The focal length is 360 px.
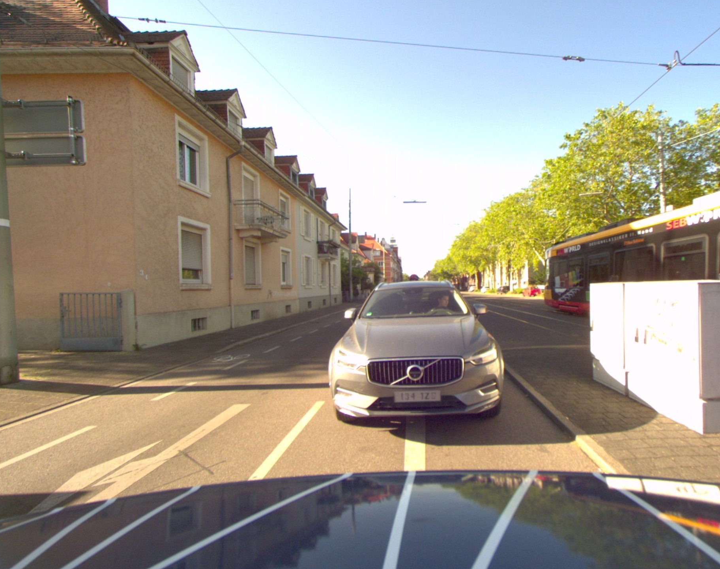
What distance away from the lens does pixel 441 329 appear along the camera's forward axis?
14.7 ft

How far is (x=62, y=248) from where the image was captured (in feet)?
34.6

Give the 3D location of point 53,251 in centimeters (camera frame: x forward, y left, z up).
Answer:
(1055, 768, 83)

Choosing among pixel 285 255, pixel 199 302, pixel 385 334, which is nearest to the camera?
pixel 385 334

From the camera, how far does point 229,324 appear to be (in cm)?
1471

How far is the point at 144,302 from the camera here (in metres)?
10.6

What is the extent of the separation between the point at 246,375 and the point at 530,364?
18.8ft

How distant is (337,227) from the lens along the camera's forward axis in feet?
112

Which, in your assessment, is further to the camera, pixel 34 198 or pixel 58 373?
pixel 34 198

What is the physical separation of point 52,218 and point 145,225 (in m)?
2.07

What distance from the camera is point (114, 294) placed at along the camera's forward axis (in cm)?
1033

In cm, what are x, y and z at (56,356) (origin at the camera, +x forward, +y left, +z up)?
(1024, 744, -181)

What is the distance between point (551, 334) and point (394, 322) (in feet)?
22.4

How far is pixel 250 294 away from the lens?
54.7 feet

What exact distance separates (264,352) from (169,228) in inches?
187

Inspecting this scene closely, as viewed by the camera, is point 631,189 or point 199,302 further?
point 631,189

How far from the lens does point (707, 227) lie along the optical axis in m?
7.11

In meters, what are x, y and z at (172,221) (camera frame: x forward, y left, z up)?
(11.81, 5.47, 1.86)

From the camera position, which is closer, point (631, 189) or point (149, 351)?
point (149, 351)

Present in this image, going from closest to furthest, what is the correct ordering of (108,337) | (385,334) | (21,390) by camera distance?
(385,334), (21,390), (108,337)

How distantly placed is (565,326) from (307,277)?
17.5 metres

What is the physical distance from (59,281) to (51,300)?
0.54 meters

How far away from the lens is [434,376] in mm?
3307
